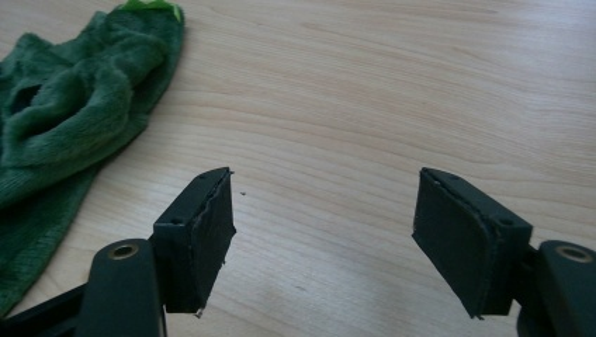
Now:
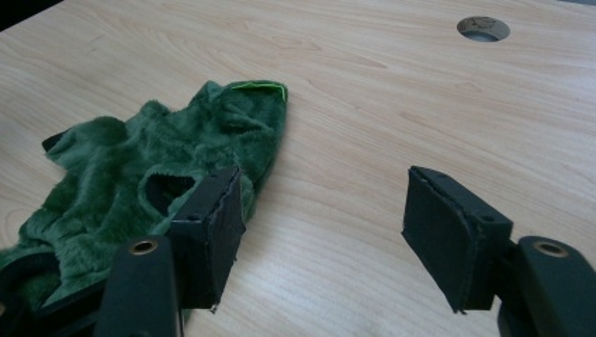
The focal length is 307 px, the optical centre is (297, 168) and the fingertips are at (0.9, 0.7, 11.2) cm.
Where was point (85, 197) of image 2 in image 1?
out of view
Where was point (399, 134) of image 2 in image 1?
[301, 40]
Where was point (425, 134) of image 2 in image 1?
[326, 38]
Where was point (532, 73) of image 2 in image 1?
out of view
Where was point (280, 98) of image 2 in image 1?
[173, 17]
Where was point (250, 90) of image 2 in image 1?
[139, 10]
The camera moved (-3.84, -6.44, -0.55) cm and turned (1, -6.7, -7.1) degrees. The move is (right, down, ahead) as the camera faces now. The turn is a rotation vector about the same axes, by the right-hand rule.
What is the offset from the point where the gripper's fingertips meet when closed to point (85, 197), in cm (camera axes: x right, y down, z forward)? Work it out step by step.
Same point in image 1: out of view, so can't triangulate
Depth: about 20.0 cm
Right of the camera: about -14.0 cm
Down from the camera: about 1.9 cm
From the fingertips = (right, down, depth) - fingertips = (-14.0, 1.9, 20.0) - (0.9, 0.7, 11.2) = (-14.9, 1.2, 8.8) cm
Between the fingers? no
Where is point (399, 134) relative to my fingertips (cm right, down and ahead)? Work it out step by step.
Same point in image 1: (301, 40)
Lens distortion: small
Corrected for the turn = (301, 40) rotated by (-1, 6.7, 7.1) degrees = (352, 49)
Disparity in y = 49 - 134 = -85 px
Pixels from centre = 49 - 168 = -119 px
Depth = (focal length * move down - pixels from centre * move ahead) / disparity = (307 * (-6.44) - (-119) * (-0.55)) / (-85) = (-1977.08 - 65.45) / (-85) = -2042.53 / (-85) = 24.0 cm
Right of the camera = (x - centre x) * depth / focal length = (399 - 297) * 24.0 / 307 = 8.0 cm
Down from the camera = (y - centre y) * depth / focal length = (134 - 168) * 24.0 / 307 = -2.7 cm
From the fingertips = (right, down, depth) - fingertips = (8.0, -2.7, 24.0) - (0.9, 0.7, 11.2) = (7.1, -3.4, 12.8) cm
Between the fingers? no
